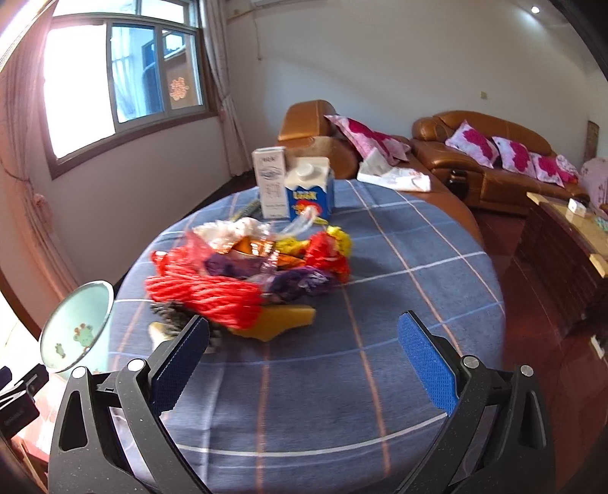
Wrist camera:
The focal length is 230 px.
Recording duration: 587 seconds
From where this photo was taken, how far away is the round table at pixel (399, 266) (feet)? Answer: Roughly 1.0 ft from the viewpoint.
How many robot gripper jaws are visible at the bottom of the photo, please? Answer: Two jaws
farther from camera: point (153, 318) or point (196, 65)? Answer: Point (196, 65), by depth.
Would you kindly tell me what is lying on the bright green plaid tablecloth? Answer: The plaid tablecloth is actually blue, and it holds a pile of colourful bags and bundles along with two cartons.
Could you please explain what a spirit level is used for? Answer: A spirit level is used to check whether a surface is perfectly horizontal or vertical.
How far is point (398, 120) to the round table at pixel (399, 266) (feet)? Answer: I'd say 8.3 ft.
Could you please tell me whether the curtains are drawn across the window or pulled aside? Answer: Pulled aside
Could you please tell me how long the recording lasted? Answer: The recording lasted 587 seconds.
